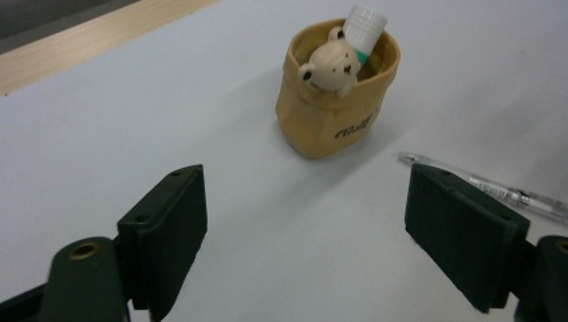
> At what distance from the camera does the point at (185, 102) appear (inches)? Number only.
10.6
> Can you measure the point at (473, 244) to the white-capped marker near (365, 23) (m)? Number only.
0.160
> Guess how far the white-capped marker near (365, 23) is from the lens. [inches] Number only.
7.4
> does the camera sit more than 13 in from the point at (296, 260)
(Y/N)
N
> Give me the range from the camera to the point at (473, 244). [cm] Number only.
7.3
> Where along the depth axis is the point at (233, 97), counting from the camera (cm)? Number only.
27.3
